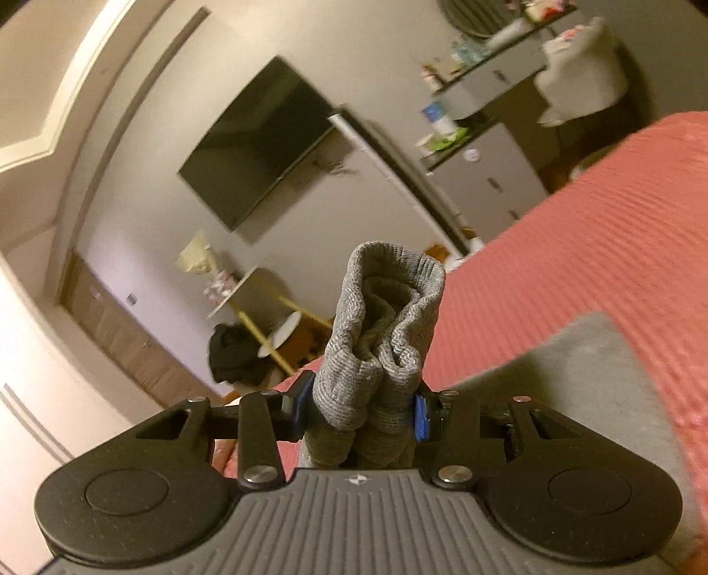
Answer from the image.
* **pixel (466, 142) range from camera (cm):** 121
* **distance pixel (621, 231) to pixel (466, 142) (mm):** 1061
